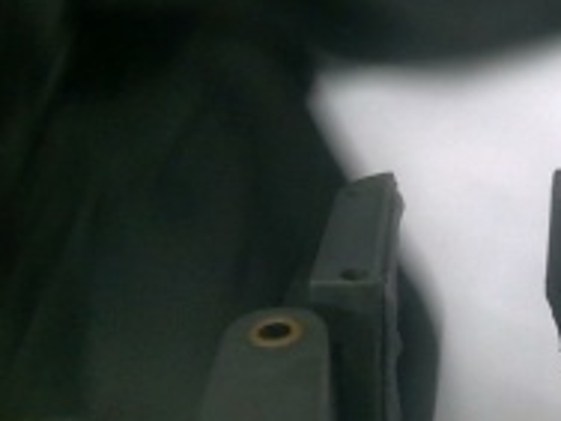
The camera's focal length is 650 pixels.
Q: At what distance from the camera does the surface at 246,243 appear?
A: 6.7 inches
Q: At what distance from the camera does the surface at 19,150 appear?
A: 8.1 inches
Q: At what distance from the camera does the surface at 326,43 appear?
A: 7.8 inches
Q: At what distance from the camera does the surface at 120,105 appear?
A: 8.1 inches
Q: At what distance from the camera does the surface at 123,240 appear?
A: 7.2 inches
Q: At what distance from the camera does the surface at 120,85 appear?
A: 8.2 inches
